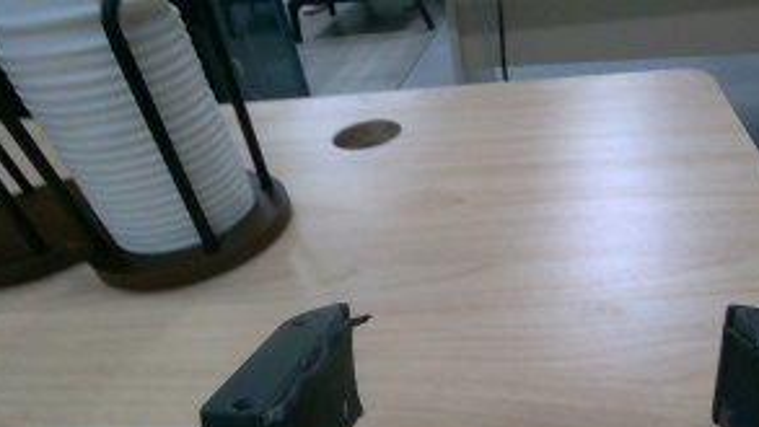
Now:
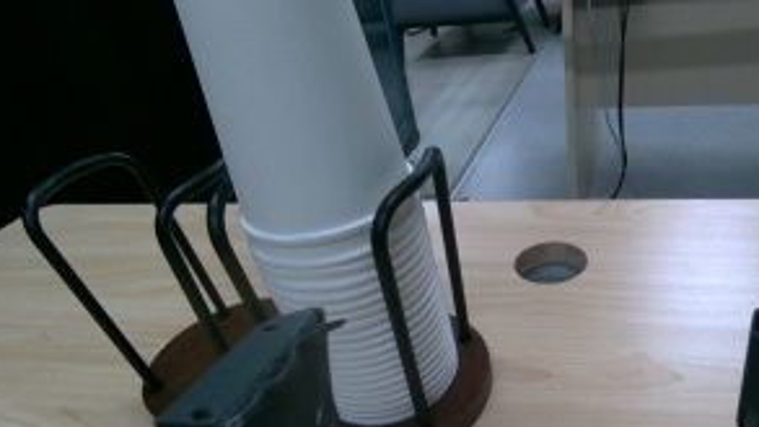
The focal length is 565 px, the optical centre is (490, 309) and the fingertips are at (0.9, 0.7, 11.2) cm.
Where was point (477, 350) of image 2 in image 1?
[278, 193]
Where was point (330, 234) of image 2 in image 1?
[58, 20]
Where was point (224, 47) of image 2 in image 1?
out of view
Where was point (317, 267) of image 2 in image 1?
[52, 58]
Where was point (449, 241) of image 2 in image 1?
[235, 93]
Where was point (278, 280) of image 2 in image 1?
[23, 79]
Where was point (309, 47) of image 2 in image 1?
out of view
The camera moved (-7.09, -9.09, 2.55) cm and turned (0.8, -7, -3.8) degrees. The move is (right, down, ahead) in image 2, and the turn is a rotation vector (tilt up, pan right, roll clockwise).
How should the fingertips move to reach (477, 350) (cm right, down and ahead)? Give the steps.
Same point in image 1: (278, 193)
Lens distortion: small
Corrected for the turn = (278, 193) rotated by (-0.8, 7, 3.8) degrees = (362, 194)
Shift in y = 194 - 350 = -156 px
Pixels from centre = 194 - 309 = -115 px
Depth = (focal length * move down - pixels from centre * move ahead) / shift = (565 * (-9.09) - (-115) * 2.55) / (-156) = (-5135.85 - (-293.25)) / (-156) = -4842.6 / (-156) = 31.0 cm
Right of the camera = (x - centre x) * depth / focal length = (477 - 490) * 31.0 / 565 = -0.7 cm
Down from the camera = (y - centre y) * depth / focal length = (350 - 309) * 31.0 / 565 = 2.2 cm
Offset = (right, down, depth) - fingertips = (-0.7, 2.2, 31.0) - (0.9, 0.7, 11.2) = (-1.6, 1.5, 19.8) cm
Between the fingers? no
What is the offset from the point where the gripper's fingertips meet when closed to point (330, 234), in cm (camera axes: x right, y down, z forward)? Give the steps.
Same point in image 1: (58, 20)
Lens distortion: small
Corrected for the turn = (58, 20) rotated by (-0.8, 7, 3.8) degrees = (178, 28)
Shift in y = 28 - 234 = -206 px
Pixels from centre = 28 - 309 = -281 px
Depth = (focal length * move down - pixels from centre * move ahead) / shift = (565 * (-9.09) - (-281) * 2.55) / (-206) = (-5135.85 - (-716.55)) / (-206) = -4419.3 / (-206) = 21.5 cm
Right of the camera = (x - centre x) * depth / focal length = (330 - 490) * 21.5 / 565 = -6.1 cm
Down from the camera = (y - centre y) * depth / focal length = (234 - 309) * 21.5 / 565 = -2.9 cm
Offset = (right, down, depth) - fingertips = (-6.1, -2.9, 21.5) - (0.9, 0.7, 11.2) = (-7.0, -3.6, 10.3) cm
Between the fingers? no
